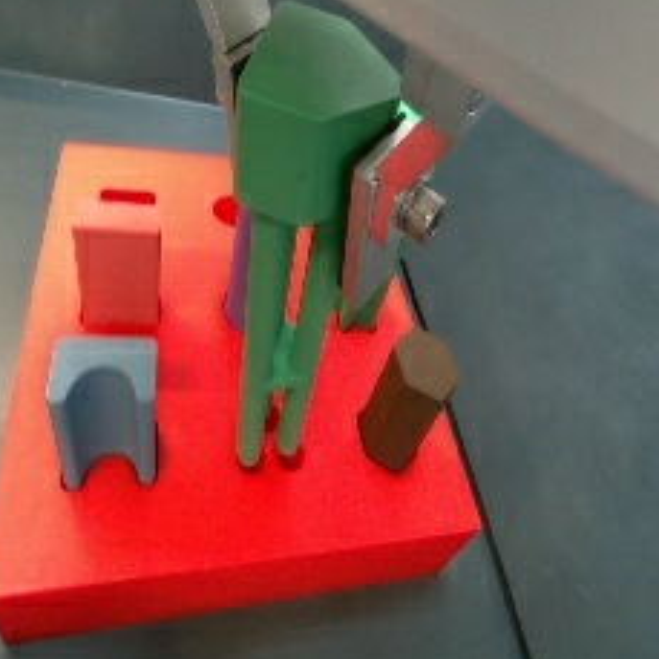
1. Teleop here, how wide is the brown hex peg so I can set the jaws?
About 30mm, judging by the image.
2. How far off is the brown hex peg from whoever took this picture?
Its depth is about 206mm.
3. Distance, the board at pixel [202, 530] to the brown hex peg at pixel [410, 401]?
They're about 103mm apart.
